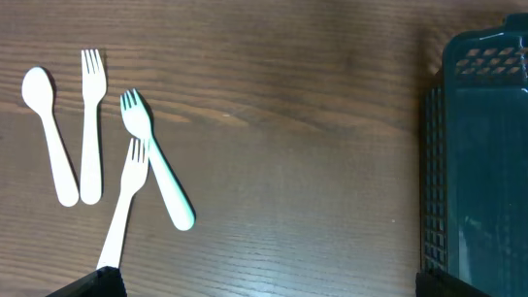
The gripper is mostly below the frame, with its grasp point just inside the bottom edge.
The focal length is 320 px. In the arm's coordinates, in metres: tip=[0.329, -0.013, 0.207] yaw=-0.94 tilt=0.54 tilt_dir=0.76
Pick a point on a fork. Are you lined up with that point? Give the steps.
Fork: at (94, 79)
Going straight down, the gripper lands at: (282, 226)
Gap right in the picture ≈ -0.205 m
Gap up in the picture ≈ 0.156 m
Picture right, in the arm's axes = (cos(yaw), sin(yaw)) = (cos(-0.94), sin(-0.94)) = (0.590, -0.808)
Picture up, in the arm's axes = (-sin(yaw), cos(yaw)) = (0.808, 0.590)
Move = gap right × picture right + gap up × picture up = -0.205 × (0.590, -0.808) + 0.156 × (0.808, 0.590) = (0.005, 0.258) m
New position = tip + move = (0.329, -0.013) + (0.005, 0.258) = (0.334, 0.245) m
Distance to move = √(0.005² + 0.258²) = 0.258 m
Lined up (within 0.02 m)? 0.258 ≥ 0.02, so no
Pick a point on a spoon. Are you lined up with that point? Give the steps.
Spoon: at (36, 82)
Going straight down, the gripper lands at: (282, 226)
Gap right in the picture ≈ -0.273 m
Gap up in the picture ≈ 0.154 m
Picture right, in the arm's axes = (cos(yaw), sin(yaw)) = (cos(-0.94), sin(-0.94)) = (0.590, -0.808)
Picture up, in the arm's axes = (-sin(yaw), cos(yaw)) = (0.808, 0.590)
Move = gap right × picture right + gap up × picture up = -0.273 × (0.590, -0.808) + 0.154 × (0.808, 0.590) = (-0.037, 0.311) m
New position = tip + move = (0.329, -0.013) + (-0.037, 0.311) = (0.292, 0.298) m
Distance to move = √((-0.037)² + 0.311²) = 0.313 m
Lined up (within 0.02 m)? 0.313 ≥ 0.02, so no
